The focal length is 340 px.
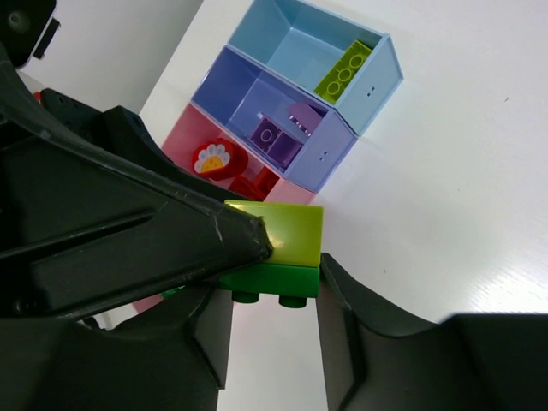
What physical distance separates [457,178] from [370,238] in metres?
0.10

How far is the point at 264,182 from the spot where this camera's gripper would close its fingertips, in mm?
238

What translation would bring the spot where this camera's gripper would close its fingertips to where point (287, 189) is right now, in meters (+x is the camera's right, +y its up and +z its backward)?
(0.009, 0.041, -0.170)

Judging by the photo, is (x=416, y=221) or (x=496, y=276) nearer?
(x=496, y=276)

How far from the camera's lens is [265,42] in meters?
0.40

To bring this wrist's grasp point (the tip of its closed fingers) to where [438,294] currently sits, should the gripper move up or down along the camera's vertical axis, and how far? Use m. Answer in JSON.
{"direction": "down", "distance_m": 0.053}

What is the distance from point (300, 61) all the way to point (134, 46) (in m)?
0.34

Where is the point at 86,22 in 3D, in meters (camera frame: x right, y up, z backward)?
(-0.294, 0.284, -0.505)

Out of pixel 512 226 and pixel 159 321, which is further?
pixel 512 226

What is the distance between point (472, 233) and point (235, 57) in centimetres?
30.8

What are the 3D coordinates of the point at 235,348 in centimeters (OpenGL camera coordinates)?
(-5.1, -15.9, -38.7)

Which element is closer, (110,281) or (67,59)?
(110,281)

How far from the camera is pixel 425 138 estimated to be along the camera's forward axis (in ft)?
1.06

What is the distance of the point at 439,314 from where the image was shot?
29.2cm

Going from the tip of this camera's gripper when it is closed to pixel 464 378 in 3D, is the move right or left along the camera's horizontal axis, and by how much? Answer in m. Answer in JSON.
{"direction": "right", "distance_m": 0.022}

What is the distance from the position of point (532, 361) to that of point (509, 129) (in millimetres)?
323

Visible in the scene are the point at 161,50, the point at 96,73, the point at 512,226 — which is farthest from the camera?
the point at 161,50

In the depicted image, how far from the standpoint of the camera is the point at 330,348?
0.319 ft

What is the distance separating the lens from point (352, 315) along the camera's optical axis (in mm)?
78

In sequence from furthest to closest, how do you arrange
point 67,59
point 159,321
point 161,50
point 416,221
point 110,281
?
1. point 161,50
2. point 67,59
3. point 416,221
4. point 110,281
5. point 159,321

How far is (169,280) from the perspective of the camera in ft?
0.33

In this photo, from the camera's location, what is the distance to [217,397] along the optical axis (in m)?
0.10

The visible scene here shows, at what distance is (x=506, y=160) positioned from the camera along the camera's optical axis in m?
0.29

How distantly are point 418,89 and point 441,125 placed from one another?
45 mm

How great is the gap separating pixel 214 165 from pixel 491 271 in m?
0.30

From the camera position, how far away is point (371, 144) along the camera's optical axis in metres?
0.35

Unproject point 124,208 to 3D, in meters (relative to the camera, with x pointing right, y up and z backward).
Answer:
(-0.048, 0.000, -0.104)
